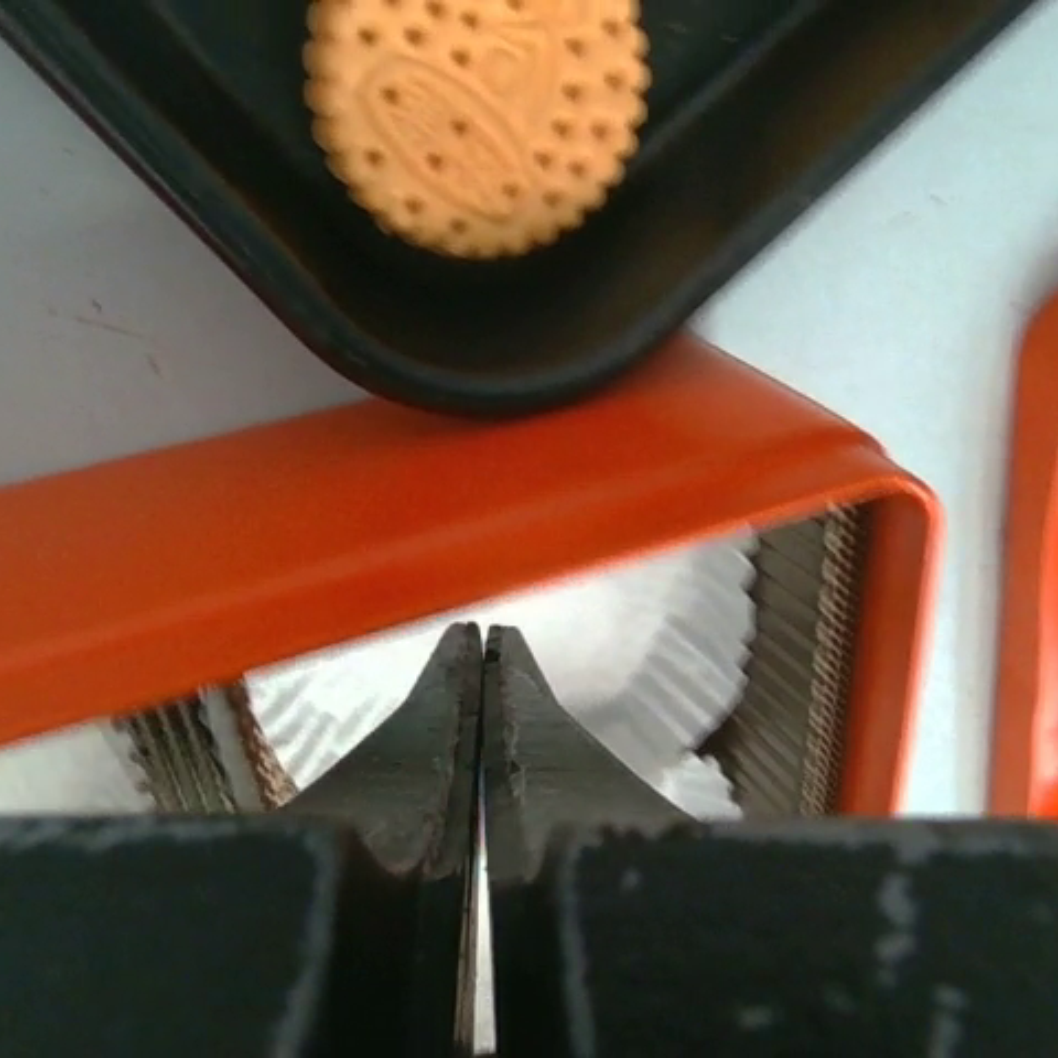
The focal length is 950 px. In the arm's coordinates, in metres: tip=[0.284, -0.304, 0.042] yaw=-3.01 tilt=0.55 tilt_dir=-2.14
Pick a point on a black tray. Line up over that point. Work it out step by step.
Black tray: at (790, 78)
Going straight down, the gripper lands at: (428, 562)
Offset right in the image: about 0.060 m
Offset up in the image: about 0.080 m
Image right, in the arm's axes = (cos(yaw), sin(yaw)) = (cos(-3.01), sin(-3.01)) = (-0.991, -0.131)
Image up, in the arm's axes = (-sin(yaw), cos(yaw)) = (0.131, -0.991)
Move = offset right * image right + offset up * image up = 0.060 * (-0.991, -0.131) + 0.080 * (0.131, -0.991) = (-0.049, -0.087) m
New position = tip + move = (0.284, -0.304) + (-0.049, -0.087) = (0.235, -0.391) m
Length of the move = sqrt((-0.049)^2 + (-0.087)^2) = 0.100 m
Lined up before the move (within 0.02 m)? 0.100 >= 0.02, so no
